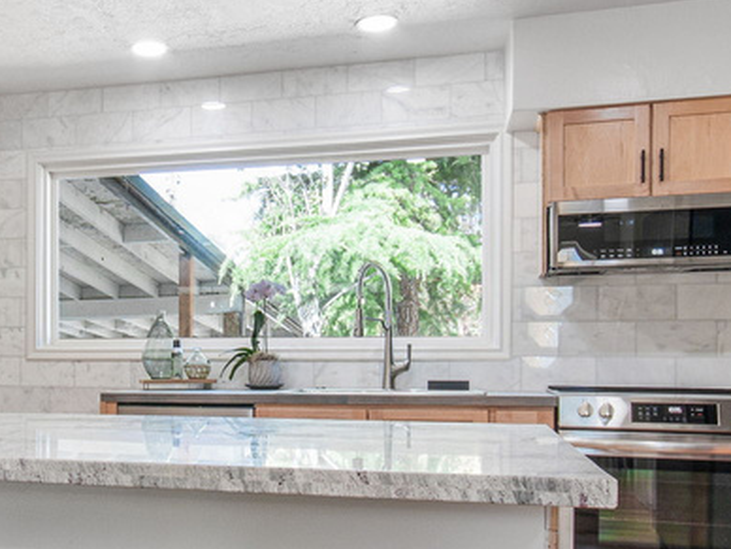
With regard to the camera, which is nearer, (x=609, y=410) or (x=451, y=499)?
(x=451, y=499)

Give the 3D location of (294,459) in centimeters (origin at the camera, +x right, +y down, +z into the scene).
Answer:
(-11, 30, 153)

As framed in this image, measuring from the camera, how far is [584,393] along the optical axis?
3.79 m

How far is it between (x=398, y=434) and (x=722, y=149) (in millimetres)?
2385

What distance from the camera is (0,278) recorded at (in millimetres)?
4758

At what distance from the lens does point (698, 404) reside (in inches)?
142

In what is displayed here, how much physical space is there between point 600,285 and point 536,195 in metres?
0.47

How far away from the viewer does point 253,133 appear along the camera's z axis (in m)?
4.61

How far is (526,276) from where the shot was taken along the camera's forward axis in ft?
14.2

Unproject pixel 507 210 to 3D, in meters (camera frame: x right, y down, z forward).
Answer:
(0.59, -0.26, 4.38)

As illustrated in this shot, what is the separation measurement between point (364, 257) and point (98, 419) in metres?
2.47

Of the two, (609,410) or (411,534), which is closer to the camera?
(411,534)

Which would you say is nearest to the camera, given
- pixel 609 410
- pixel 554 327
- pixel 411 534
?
pixel 411 534

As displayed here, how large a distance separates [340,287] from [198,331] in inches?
28.8

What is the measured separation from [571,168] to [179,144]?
5.95ft

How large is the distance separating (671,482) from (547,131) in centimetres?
143

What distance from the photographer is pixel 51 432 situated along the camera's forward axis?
191 cm

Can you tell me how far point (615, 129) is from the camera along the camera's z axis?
158 inches

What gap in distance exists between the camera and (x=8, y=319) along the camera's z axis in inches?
186

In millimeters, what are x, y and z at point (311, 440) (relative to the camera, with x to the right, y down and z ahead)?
(-107, 322, 1862)

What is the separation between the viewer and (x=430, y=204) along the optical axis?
4.60 meters

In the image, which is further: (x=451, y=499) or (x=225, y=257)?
(x=225, y=257)

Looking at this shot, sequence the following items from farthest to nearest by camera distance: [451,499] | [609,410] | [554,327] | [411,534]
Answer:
1. [554,327]
2. [609,410]
3. [411,534]
4. [451,499]
